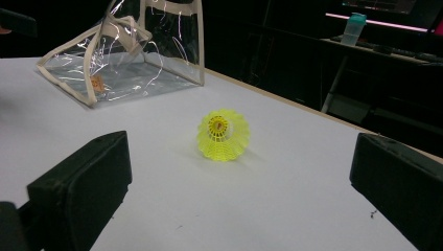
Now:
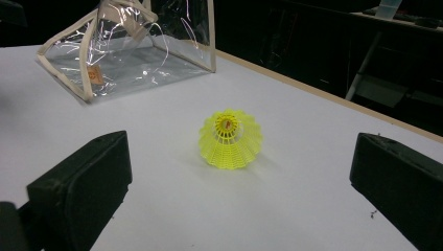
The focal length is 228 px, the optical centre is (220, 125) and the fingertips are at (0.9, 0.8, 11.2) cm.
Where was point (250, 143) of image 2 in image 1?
[239, 139]
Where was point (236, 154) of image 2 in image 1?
[227, 149]
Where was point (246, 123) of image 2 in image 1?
[235, 123]
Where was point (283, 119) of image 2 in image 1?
[266, 124]
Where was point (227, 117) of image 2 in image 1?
[218, 119]
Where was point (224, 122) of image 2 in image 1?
[216, 124]
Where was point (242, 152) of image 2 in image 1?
[233, 147]
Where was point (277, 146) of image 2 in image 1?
[262, 145]
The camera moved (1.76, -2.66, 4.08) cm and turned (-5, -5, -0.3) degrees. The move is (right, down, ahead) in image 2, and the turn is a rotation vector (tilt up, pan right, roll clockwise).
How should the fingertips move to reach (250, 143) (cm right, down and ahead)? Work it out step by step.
Same point in image 1: (239, 139)
Lens distortion: small
With the camera's turn undone = (239, 139) rotated by (5, 5, 0.3) degrees = (259, 119)
Shift in y = 119 − 143 = -24 px
Pixels from centre = 119 − 125 = -6 px
Depth = (focal length × move down − pixels from centre × move ahead) / shift = (228 × (-2.66) − (-6) × 4.08) / (-24) = (-606.48 − (-24.48)) / (-24) = -582 / (-24) = 24.2 cm
Right of the camera = (x − centre x) × depth / focal length = (250 − 220) × 24.2 / 228 = 3.2 cm
Down from the camera = (y − centre y) × depth / focal length = (143 − 125) × 24.2 / 228 = 1.9 cm
From the fingertips = (right, down, depth) − fingertips = (3.2, 1.9, 24.2) − (0.9, 0.8, 11.2) = (2.3, 1.1, 13.0) cm
Would closing now pinch that exact spot? no
